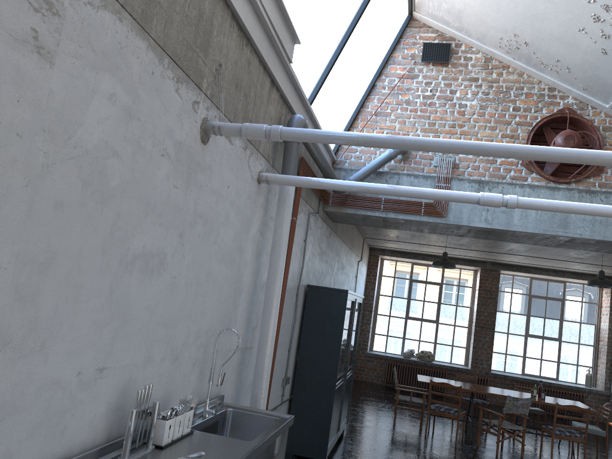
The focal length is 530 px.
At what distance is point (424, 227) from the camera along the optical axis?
806 centimetres

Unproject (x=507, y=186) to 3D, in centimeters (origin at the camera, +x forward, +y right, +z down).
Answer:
(737, 281, -59)

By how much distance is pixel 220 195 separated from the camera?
3.88 metres

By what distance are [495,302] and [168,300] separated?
44.0ft

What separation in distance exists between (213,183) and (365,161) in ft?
14.9

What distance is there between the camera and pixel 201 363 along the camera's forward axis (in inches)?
153

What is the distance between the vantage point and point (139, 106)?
2.69m

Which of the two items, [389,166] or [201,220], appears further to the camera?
[389,166]

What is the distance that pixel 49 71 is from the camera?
2.04 m

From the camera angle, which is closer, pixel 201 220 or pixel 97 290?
pixel 97 290

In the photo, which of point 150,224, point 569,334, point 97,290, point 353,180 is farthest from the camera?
point 569,334

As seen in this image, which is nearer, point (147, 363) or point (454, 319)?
point (147, 363)

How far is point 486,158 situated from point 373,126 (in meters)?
1.71

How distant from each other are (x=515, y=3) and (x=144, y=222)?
5.63 meters

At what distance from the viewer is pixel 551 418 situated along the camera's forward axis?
44.7ft

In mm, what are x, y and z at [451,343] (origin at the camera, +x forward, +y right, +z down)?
(15846, 4351, 3404)

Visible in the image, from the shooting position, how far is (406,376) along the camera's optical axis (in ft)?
49.2

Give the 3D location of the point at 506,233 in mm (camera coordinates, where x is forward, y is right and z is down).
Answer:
(7607, 2878, 64)

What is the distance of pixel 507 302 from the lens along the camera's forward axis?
51.6ft

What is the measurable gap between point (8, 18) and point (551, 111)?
24.0ft

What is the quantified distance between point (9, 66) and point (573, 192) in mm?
7088

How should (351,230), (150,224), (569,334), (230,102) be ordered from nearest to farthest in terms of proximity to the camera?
(150,224) < (230,102) < (351,230) < (569,334)

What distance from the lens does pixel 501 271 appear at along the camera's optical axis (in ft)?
50.6
